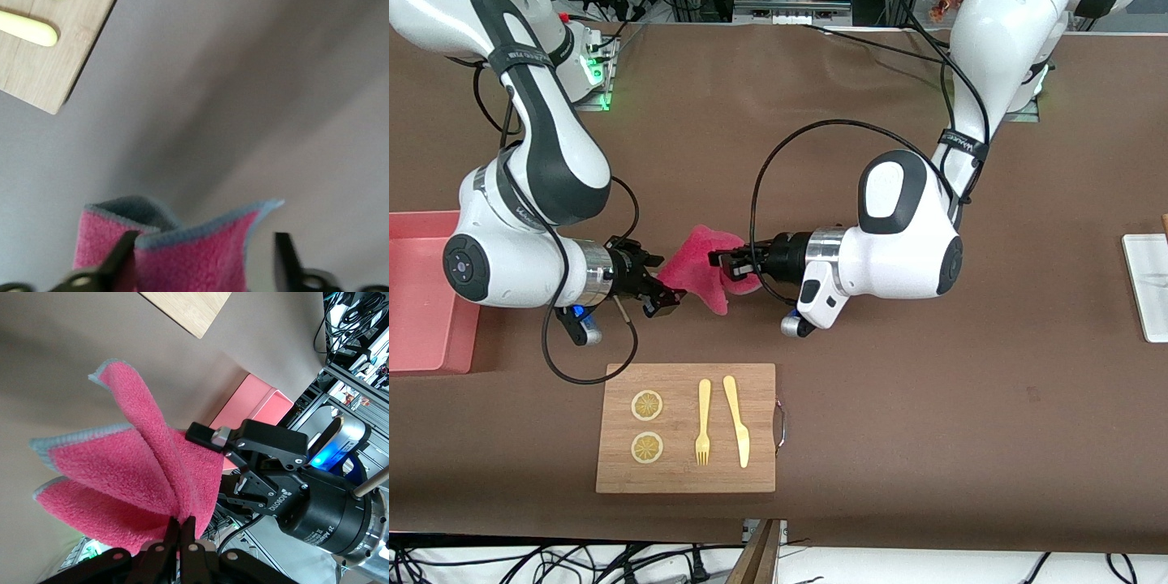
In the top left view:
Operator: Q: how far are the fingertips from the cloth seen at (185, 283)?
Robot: 1.0 inches
